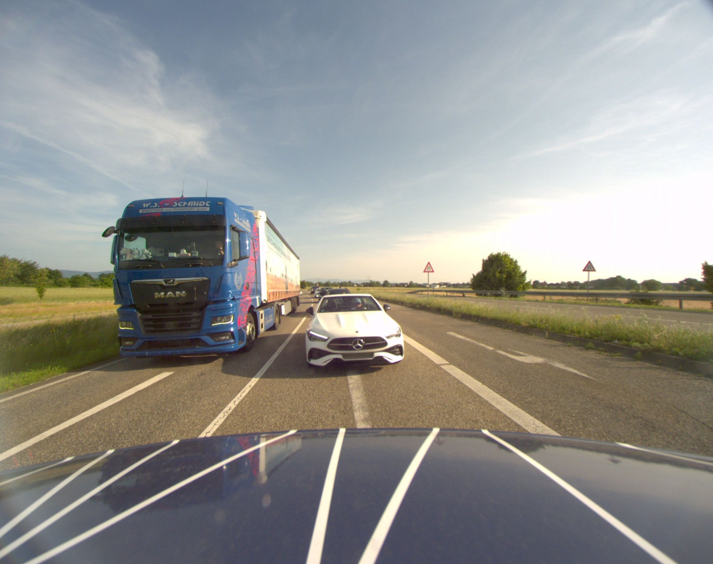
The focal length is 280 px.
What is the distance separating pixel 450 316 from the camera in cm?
1366

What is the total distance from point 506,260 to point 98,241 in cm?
3549

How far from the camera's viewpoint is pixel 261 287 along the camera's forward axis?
8.39 metres

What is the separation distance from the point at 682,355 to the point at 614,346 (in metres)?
1.05

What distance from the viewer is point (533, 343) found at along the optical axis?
7.61 meters

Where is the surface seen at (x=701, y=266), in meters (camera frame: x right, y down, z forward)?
(22.84, -1.00, 19.69)

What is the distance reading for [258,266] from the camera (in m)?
8.23

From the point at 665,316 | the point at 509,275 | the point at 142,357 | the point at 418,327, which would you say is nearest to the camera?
the point at 142,357

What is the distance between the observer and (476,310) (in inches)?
506

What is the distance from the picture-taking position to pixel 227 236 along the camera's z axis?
5.78 m

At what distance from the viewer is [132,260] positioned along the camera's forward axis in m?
5.40

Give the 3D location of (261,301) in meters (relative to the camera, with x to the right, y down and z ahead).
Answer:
(-2.94, 0.61, 8.36)

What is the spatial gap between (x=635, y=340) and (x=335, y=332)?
639 cm

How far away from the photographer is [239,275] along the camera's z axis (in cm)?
626

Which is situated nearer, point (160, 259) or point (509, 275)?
point (160, 259)

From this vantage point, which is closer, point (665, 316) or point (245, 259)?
point (245, 259)

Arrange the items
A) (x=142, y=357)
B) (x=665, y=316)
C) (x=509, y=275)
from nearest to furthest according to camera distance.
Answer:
(x=142, y=357), (x=665, y=316), (x=509, y=275)

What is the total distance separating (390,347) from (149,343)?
4.75 m

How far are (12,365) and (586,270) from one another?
2703cm

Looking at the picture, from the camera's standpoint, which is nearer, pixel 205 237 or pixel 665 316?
pixel 205 237

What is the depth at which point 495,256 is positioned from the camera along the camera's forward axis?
33.8 meters

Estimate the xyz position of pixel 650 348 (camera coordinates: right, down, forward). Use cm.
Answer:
(571, 131, 567)

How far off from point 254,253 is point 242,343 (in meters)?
2.75
